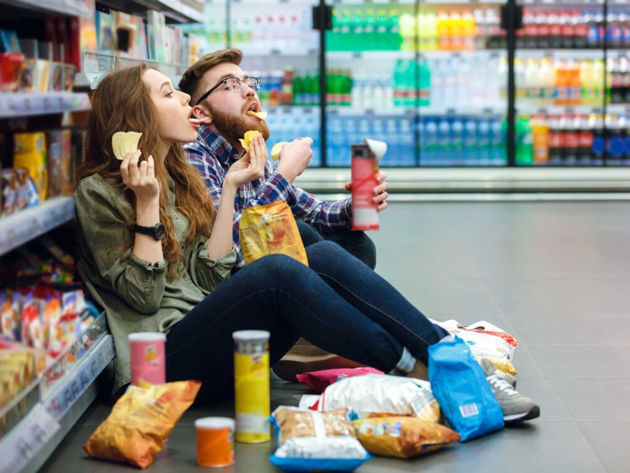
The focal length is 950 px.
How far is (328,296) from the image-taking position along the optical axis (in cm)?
237

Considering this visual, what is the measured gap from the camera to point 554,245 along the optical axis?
5.63 m

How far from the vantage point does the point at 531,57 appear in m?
8.56

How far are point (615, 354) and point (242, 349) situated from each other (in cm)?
160

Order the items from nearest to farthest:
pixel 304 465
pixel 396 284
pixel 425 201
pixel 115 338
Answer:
pixel 304 465 < pixel 115 338 < pixel 396 284 < pixel 425 201

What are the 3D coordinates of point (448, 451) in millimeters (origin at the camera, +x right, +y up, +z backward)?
(327, -525, -2334)

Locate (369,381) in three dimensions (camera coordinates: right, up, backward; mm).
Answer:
(140, -371, -2435)

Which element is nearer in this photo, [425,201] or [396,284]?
[396,284]

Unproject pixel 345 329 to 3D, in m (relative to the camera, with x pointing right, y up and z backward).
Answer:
(0.08, -0.23, -2.39)

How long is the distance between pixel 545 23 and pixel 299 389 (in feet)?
20.9

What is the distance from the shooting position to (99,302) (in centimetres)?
249

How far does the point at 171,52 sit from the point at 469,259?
1.97 meters

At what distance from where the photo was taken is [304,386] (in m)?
2.90

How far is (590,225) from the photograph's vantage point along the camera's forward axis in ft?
21.0

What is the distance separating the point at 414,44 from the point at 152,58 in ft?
14.2

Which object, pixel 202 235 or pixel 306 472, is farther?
pixel 202 235

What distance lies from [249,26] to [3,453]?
23.4 feet

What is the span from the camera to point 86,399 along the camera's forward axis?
2581mm

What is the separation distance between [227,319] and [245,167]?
1.89ft

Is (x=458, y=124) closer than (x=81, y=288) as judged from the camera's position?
No

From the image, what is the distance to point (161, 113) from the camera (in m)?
2.62

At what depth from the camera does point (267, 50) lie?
28.0 feet

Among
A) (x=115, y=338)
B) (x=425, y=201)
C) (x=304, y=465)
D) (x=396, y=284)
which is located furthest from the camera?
(x=425, y=201)
